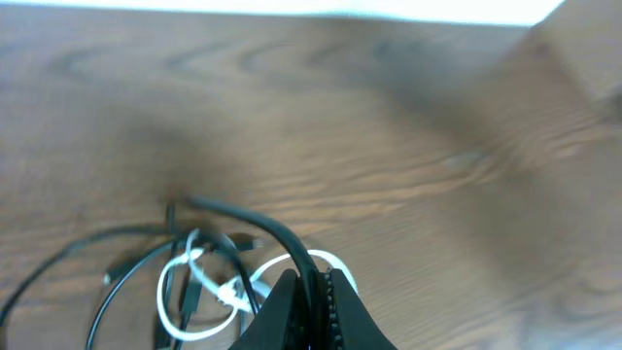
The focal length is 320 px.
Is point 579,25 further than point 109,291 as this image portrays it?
Yes

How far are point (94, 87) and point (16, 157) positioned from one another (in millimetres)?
102

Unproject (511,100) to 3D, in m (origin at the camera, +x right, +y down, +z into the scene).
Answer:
(0.389, -0.147, 0.615)

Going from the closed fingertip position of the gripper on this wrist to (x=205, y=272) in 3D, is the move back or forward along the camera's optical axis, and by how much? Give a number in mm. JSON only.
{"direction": "forward", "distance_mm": 205}

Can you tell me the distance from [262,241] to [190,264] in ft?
0.242

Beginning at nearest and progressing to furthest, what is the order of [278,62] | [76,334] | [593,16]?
1. [76,334]
2. [278,62]
3. [593,16]

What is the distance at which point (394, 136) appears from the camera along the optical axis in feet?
1.521

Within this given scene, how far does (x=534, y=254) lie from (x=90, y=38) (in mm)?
651

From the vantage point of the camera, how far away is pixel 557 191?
1.767 ft

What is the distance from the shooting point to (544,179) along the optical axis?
21.34 inches

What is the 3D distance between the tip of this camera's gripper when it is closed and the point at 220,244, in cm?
24.2

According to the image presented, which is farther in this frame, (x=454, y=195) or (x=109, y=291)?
(x=454, y=195)

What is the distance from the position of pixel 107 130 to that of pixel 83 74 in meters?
0.077

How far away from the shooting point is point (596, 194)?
0.573 metres

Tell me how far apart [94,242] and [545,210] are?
616 millimetres

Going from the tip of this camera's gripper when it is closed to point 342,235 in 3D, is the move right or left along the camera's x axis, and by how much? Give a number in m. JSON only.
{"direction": "right", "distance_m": 0.035}

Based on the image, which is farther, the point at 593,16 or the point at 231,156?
the point at 593,16

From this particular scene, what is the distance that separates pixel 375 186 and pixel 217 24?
0.314m

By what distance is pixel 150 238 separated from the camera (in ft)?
0.972

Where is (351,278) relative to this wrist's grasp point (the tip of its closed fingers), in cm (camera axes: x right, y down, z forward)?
(4.3, 8.0, 25.2)

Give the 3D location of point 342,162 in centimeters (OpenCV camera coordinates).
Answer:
(3.8, -1.6, 41.1)

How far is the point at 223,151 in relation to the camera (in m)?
0.361

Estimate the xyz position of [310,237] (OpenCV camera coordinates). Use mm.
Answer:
(-3, 69, 351)

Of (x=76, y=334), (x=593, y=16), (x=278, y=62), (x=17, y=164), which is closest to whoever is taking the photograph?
(x=76, y=334)

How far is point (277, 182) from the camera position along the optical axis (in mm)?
367

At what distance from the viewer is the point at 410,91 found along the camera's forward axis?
522 mm

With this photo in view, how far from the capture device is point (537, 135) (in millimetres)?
594
